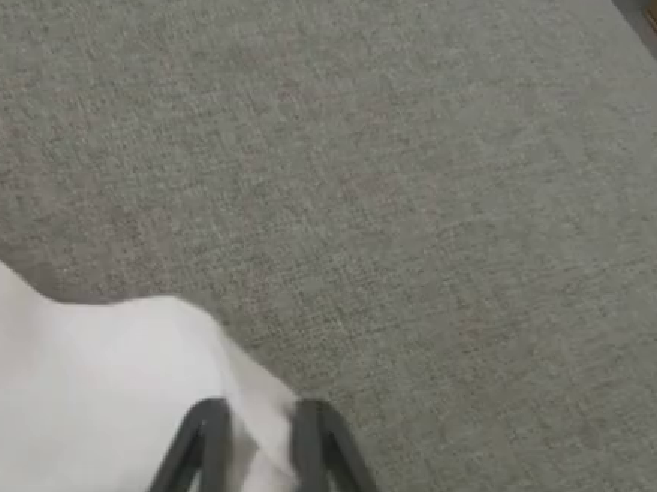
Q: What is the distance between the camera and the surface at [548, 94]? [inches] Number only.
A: 8.5
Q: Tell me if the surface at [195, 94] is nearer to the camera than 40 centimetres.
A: Yep.
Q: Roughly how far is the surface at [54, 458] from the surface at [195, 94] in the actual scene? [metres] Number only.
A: 0.102
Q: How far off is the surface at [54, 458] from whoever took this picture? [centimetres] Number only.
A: 10.6
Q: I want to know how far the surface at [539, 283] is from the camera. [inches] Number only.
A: 7.1
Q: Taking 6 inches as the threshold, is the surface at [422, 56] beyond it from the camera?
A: Yep.
